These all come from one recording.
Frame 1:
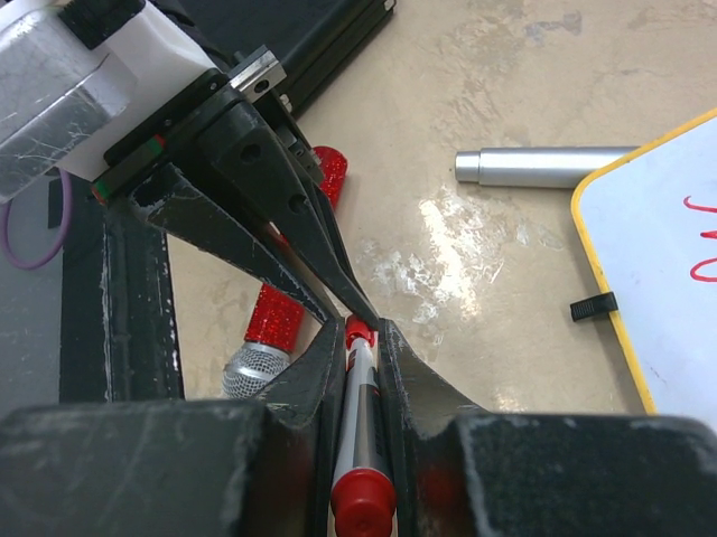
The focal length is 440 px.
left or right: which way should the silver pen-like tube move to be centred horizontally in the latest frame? left
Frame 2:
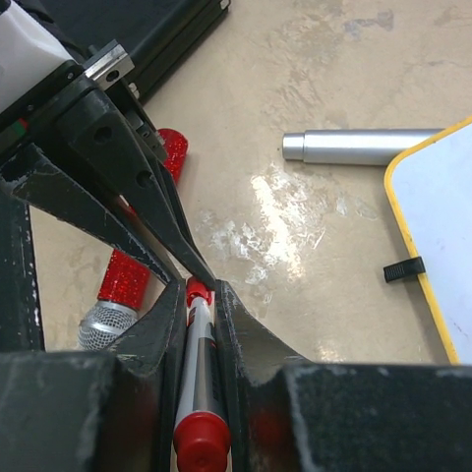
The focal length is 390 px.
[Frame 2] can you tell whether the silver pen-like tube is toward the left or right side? right
